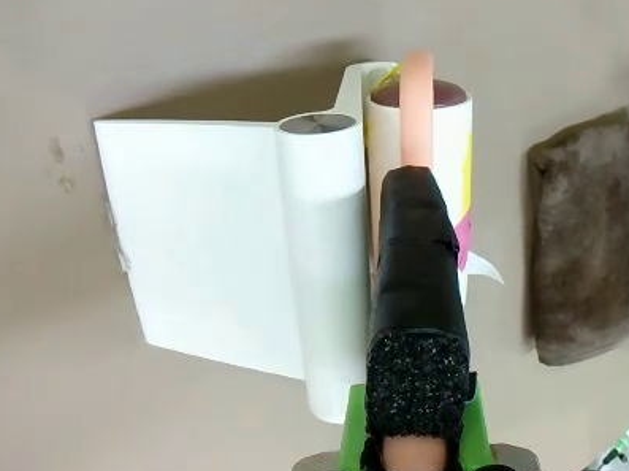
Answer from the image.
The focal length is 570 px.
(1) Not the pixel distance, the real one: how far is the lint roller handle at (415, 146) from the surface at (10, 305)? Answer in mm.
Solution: 176mm
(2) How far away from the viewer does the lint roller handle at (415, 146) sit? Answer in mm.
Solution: 174mm
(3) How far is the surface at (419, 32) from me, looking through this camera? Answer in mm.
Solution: 271mm
